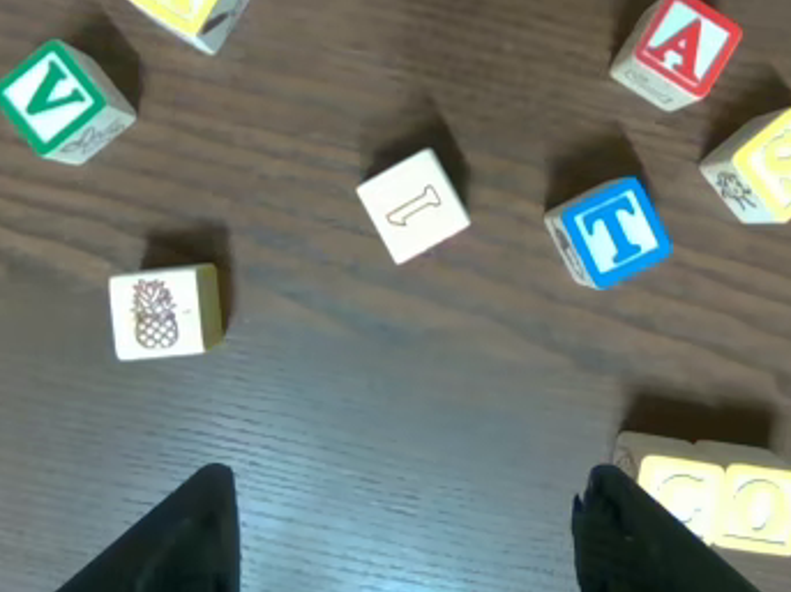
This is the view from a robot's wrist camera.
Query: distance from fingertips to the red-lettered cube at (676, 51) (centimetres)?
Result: 21.3 cm from the fingertips.
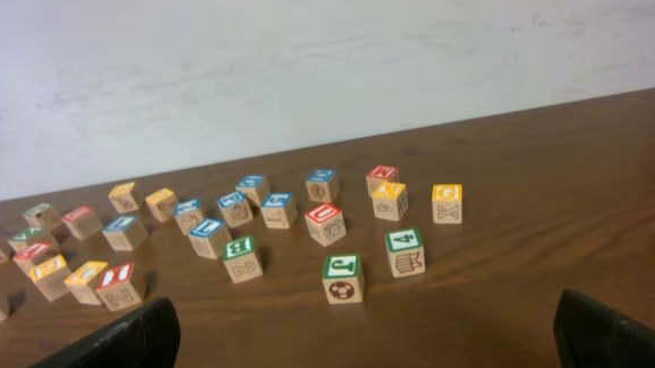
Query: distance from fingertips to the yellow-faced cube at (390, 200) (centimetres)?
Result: 30.5 cm from the fingertips.
